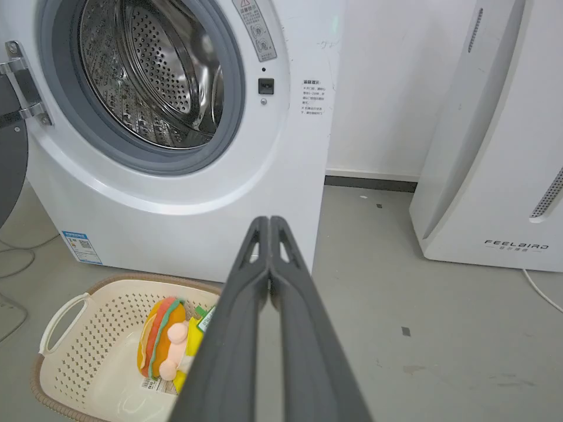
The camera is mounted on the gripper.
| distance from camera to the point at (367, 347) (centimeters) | 61 |
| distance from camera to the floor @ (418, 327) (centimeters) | 65 |
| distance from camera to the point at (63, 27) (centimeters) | 42 |
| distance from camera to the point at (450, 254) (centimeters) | 77 |
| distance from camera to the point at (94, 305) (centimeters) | 52 |
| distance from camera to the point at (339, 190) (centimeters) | 106 |
